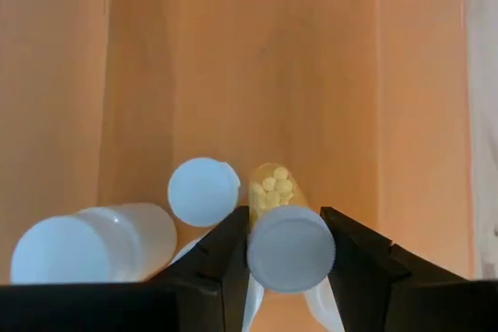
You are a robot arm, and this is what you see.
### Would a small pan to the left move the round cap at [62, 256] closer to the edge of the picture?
no

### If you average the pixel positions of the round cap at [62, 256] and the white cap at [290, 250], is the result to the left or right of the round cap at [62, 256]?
right

